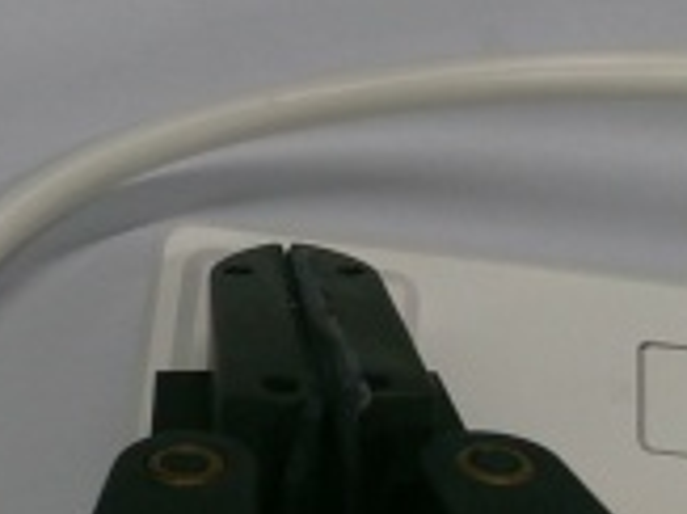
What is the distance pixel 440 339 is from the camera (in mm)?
116

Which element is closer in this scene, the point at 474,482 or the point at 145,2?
the point at 474,482

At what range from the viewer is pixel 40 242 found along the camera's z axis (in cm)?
13.6

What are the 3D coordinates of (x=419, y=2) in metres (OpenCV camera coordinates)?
(0.012, -0.043, 0.160)

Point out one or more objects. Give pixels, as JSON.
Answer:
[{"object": "looping cord", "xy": [27, 212]}]

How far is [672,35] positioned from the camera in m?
0.17

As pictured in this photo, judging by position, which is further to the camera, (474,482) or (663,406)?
(663,406)

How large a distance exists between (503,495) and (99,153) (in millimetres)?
81

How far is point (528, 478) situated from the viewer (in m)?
0.08

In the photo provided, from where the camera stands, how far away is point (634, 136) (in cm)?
15.8

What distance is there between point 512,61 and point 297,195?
3.8 cm

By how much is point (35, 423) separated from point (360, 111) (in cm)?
6.5

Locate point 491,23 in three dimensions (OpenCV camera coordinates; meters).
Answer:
(0.024, -0.039, 0.161)

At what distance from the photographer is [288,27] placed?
0.15m

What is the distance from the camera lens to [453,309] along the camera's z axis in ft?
0.38

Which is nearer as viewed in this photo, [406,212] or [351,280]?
[351,280]

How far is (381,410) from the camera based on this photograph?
0.08 m
